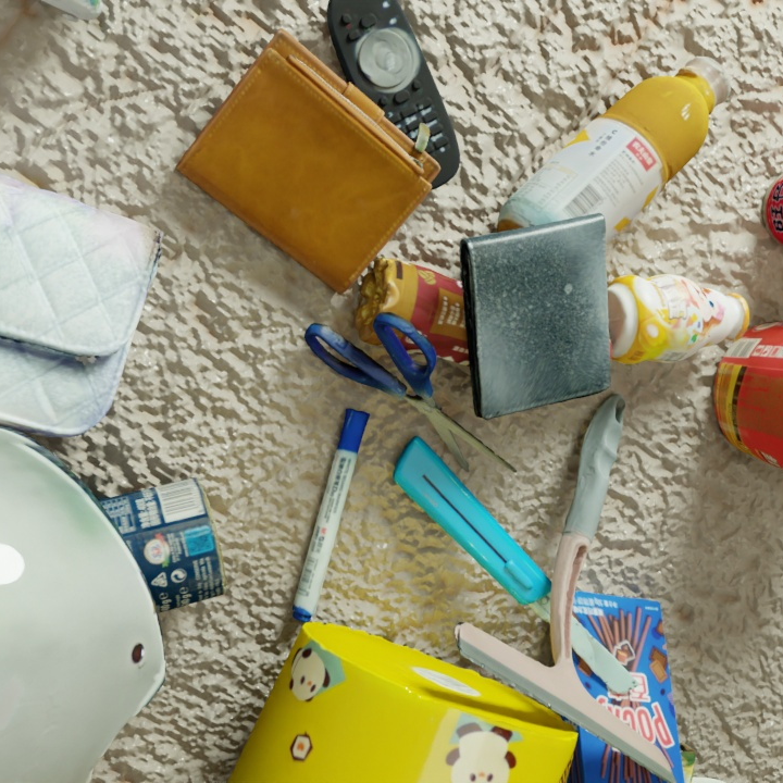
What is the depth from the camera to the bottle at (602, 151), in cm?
68.0
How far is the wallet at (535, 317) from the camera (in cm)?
63.4
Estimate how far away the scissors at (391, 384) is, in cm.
64.0
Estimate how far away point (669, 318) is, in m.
0.683
